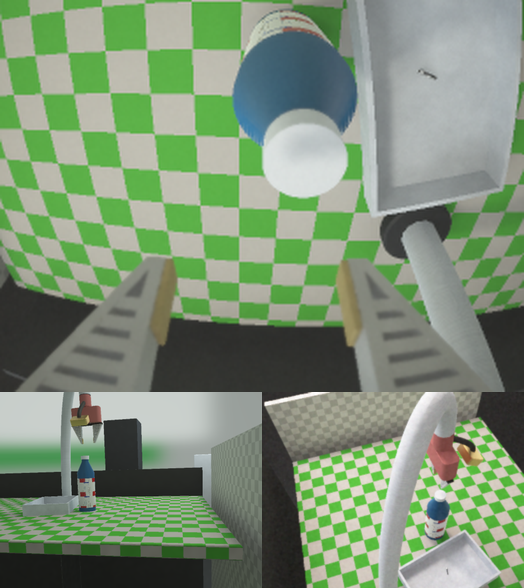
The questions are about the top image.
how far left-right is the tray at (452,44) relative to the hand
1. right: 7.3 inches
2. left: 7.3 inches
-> 1
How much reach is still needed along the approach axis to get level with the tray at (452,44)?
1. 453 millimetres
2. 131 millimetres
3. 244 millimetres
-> 3
